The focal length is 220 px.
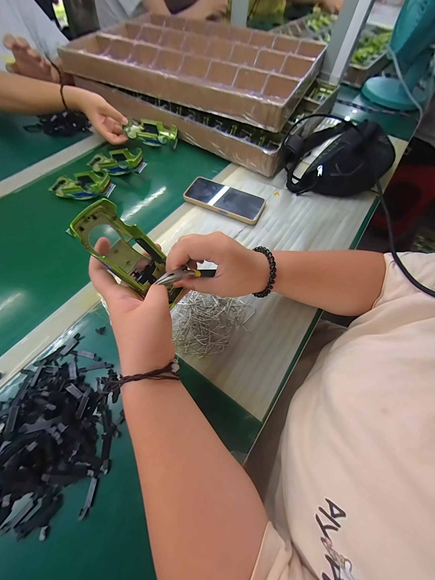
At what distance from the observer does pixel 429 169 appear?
3.809 ft

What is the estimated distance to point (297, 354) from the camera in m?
0.32

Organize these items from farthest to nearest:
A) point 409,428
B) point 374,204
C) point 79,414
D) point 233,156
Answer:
1. point 233,156
2. point 374,204
3. point 79,414
4. point 409,428

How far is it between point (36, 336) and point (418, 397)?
46.4cm

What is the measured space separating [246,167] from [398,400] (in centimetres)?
51.7

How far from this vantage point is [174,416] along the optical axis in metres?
0.21

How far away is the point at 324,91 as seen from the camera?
67.0 cm

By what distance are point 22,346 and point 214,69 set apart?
30.55 inches

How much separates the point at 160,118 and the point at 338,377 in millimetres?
689

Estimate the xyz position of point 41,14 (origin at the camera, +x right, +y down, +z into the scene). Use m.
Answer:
(-0.532, -0.828, 0.656)

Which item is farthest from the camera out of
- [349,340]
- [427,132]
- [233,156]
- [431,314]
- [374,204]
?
[427,132]

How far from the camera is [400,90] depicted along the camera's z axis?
0.73 metres

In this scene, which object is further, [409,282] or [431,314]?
[409,282]

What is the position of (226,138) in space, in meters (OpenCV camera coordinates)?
(0.020, -0.352, 0.505)

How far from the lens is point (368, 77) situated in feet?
2.57

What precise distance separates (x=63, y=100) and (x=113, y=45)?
0.32 m

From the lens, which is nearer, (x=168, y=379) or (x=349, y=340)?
(x=168, y=379)

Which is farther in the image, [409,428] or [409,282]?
[409,282]

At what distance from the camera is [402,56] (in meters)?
0.65

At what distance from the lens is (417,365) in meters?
0.21

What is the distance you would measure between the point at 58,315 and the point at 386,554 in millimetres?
425

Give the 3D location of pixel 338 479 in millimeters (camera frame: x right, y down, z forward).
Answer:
(104, 164, 188)

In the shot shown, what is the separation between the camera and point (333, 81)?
2.221 ft
